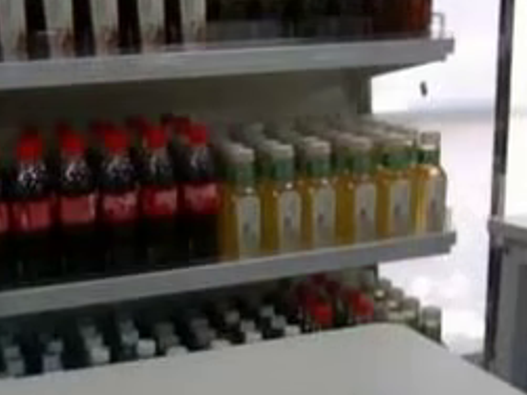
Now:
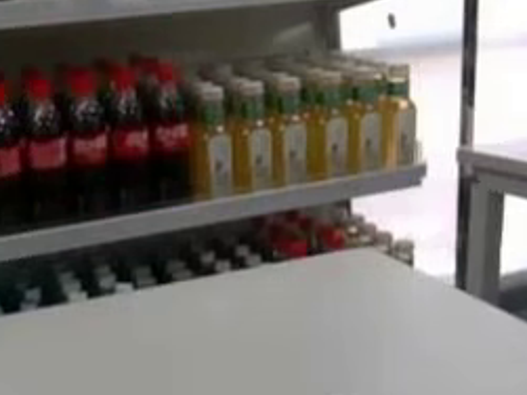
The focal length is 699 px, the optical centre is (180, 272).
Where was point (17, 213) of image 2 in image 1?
[44, 266]
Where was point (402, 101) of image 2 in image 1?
[432, 169]
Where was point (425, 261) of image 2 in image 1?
[454, 326]
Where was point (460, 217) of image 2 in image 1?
[491, 287]
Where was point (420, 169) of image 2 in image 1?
[450, 236]
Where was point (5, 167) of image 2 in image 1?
[34, 220]
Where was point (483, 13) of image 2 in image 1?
[516, 84]
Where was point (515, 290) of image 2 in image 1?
out of view
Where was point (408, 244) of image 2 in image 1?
[435, 311]
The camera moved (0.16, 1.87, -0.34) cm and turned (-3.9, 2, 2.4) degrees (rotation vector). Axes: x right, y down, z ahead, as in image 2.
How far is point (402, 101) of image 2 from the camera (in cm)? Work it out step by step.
Same point in image 1: (432, 169)
Lens distortion: small
With the camera's turn undone = (432, 169) rotated by (3.9, -2, -2.4) degrees = (402, 111)
Disparity in y = 111 - 101 = 10 px
Pixels from centre = 111 - 272 = -161 px
Depth = (focal length · move down - pixels from centre · move ahead) / disparity = (699 · 1.87 - (-161) · (-0.34)) / 10 = (1307.13 - 54.74) / 10 = 1252.39 / 10 = 125.2 cm
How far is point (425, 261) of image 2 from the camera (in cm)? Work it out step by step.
Same point in image 1: (454, 326)
Lens distortion: small
With the camera's turn undone = (454, 326) rotated by (3.9, -2, -2.4) degrees = (427, 267)
Disparity in y = 267 - 261 = 6 px, too small to triangulate
Depth ≈ 200.8 cm
